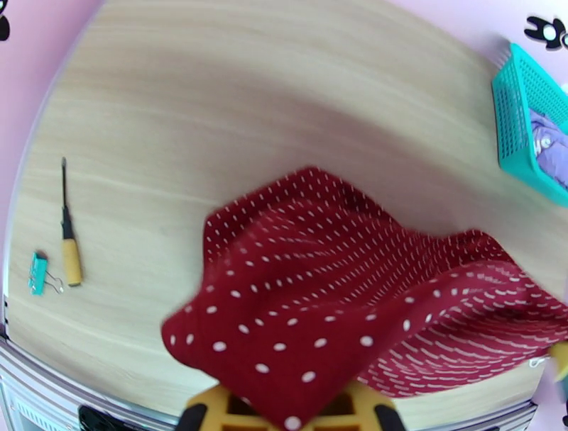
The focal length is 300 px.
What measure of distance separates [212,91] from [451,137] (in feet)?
1.136

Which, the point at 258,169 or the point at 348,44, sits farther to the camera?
the point at 348,44

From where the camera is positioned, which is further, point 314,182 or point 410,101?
point 410,101

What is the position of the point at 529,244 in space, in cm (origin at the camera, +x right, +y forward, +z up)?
(46.1, 41.6, -4.2)

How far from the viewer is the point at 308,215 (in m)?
0.293

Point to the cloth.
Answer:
(320, 298)

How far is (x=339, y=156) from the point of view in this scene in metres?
0.351

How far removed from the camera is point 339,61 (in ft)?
1.182

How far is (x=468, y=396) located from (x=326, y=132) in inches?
19.69

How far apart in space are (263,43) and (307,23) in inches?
3.20

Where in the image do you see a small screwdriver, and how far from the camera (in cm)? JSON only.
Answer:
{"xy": [68, 241], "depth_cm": 27.1}

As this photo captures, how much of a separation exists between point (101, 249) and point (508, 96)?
64.9 cm

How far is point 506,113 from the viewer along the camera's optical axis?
14.65 inches

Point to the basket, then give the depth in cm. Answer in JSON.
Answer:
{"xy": [511, 121], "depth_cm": 35.8}

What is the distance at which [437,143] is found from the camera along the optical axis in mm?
381

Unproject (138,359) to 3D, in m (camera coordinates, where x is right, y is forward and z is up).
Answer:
(-0.179, 0.294, -0.164)

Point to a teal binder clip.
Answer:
(37, 273)

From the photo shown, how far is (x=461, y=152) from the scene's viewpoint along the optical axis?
0.390 meters

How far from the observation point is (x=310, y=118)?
347 millimetres

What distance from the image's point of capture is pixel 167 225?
0.311 metres

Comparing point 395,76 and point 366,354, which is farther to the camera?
point 395,76
